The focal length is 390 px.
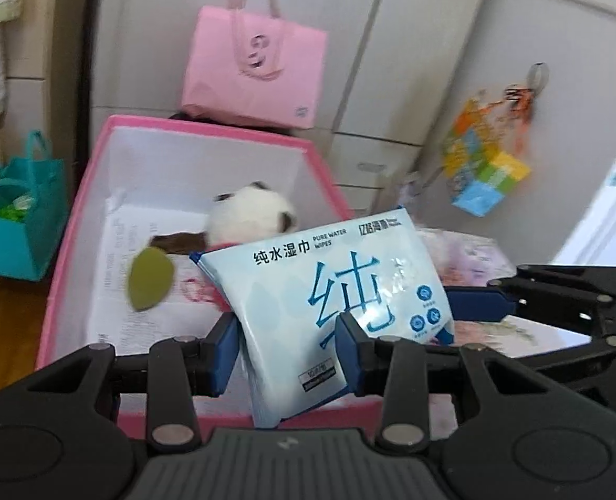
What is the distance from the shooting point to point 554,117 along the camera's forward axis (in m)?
0.764

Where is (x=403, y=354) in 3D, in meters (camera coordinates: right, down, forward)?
(0.025, 0.028, 0.100)

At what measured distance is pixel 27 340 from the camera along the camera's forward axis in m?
0.853

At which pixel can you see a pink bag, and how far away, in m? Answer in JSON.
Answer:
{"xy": [255, 63], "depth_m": 0.817}

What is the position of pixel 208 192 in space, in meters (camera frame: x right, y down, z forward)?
(-0.103, -0.060, 0.396)

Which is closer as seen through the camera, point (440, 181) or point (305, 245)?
point (305, 245)

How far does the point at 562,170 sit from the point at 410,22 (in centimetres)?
58.0

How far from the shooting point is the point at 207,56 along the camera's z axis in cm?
77.7

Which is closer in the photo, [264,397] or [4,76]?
[264,397]

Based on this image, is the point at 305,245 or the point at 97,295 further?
the point at 97,295

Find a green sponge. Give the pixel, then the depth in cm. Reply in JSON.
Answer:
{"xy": [149, 278], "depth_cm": 29.3}

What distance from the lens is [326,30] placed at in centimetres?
90.9

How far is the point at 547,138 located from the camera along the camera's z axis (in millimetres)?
789

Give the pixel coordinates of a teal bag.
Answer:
(18, 216)

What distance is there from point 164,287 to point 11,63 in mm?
1006

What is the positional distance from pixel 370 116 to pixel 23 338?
3.950ft

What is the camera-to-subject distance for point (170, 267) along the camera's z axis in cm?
31.2

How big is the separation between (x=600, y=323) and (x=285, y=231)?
27.2 cm

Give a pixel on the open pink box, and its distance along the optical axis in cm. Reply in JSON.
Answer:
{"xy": [197, 127], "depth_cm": 34.8}

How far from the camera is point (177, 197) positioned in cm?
39.0

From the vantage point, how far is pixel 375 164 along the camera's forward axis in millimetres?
1260
